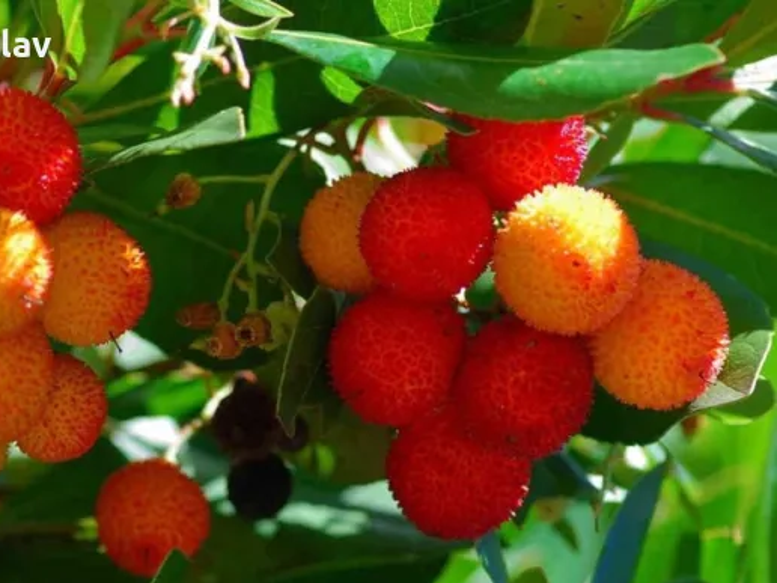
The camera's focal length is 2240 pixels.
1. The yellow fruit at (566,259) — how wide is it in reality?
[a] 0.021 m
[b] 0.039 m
a
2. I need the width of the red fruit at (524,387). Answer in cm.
2.0 cm.
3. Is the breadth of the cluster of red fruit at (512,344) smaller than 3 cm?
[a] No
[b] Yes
a
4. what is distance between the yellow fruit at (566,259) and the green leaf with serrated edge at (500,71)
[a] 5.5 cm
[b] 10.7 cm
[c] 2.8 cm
c
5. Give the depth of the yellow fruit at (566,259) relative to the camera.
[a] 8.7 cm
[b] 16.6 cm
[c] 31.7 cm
c
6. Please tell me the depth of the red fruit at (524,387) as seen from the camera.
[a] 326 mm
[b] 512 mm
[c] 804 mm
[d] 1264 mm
a
